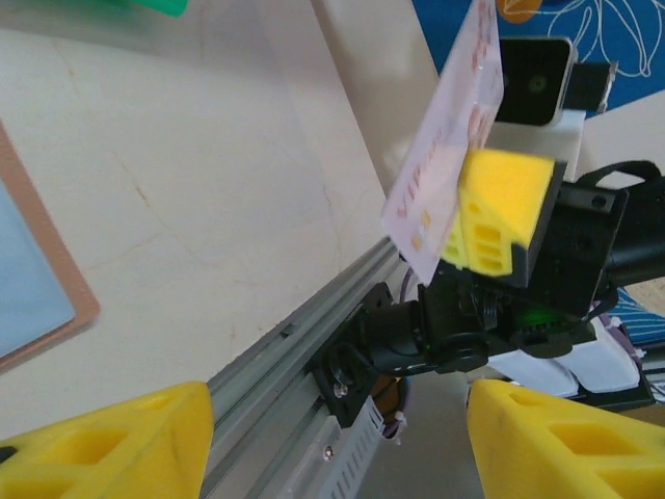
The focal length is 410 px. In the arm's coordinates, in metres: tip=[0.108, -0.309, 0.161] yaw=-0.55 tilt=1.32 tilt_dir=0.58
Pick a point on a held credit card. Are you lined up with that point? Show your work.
Held credit card: at (452, 146)
Spot straight below the gripper: (13, 456)
Error right in the image ≈ 0.010 m
Error up in the image ≈ 0.075 m
Image right, in the arm's axes = (cos(yaw), sin(yaw)) = (cos(-0.55), sin(-0.55)) = (0.853, -0.523)
Image up, in the arm's axes = (-sin(yaw), cos(yaw)) = (0.523, 0.853)
Move = error right × image right + error up × image up = 0.010 × (0.853, -0.523) + 0.075 × (0.523, 0.853) = (0.048, 0.059) m
New position = tip + move = (0.108, -0.309) + (0.048, 0.059) = (0.156, -0.250) m
Length of the move = √(0.048² + 0.059²) = 0.076 m
Lined up (within 0.02 m)? 0.076 ≥ 0.02, so no
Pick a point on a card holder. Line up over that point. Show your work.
Card holder: at (26, 281)
Spot straight below the gripper: (13, 456)
Error right in the image ≈ -0.026 m (measured in the arm's xy plane; from this camera angle, the point appears right of the landing spot)
Error up in the image ≈ 0.062 m
Image right, in the arm's axes = (cos(yaw), sin(yaw)) = (cos(-0.55), sin(-0.55)) = (0.853, -0.523)
Image up, in the arm's axes = (-sin(yaw), cos(yaw)) = (0.523, 0.853)
Move = error right × image right + error up × image up = -0.026 × (0.853, -0.523) + 0.062 × (0.523, 0.853) = (0.010, 0.066) m
New position = tip + move = (0.108, -0.309) + (0.010, 0.066) = (0.118, -0.243) m
Length of the move = √(0.010² + 0.066²) = 0.067 m
Lined up already (within 0.02 m)? 0.067 ≥ 0.02, so no
